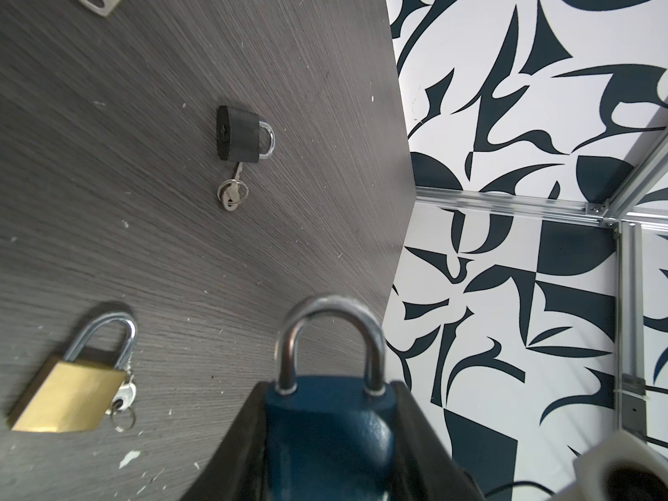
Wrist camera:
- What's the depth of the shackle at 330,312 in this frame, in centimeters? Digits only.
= 7.8
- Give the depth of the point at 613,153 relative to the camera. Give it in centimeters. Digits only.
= 52.5
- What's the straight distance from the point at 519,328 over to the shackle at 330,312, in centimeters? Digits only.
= 69.4
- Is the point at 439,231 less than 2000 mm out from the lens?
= Yes
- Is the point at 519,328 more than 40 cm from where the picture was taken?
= Yes
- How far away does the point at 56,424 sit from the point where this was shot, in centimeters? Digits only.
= 12.6
